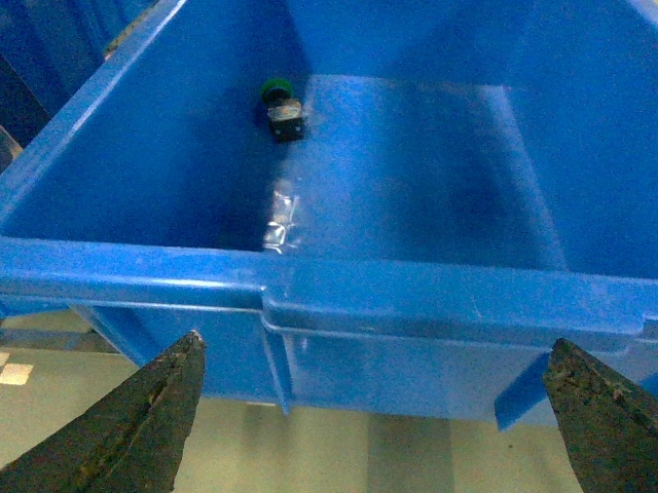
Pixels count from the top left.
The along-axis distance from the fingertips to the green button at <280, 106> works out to forty-one centimetres.
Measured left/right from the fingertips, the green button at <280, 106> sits eight centimetres left.
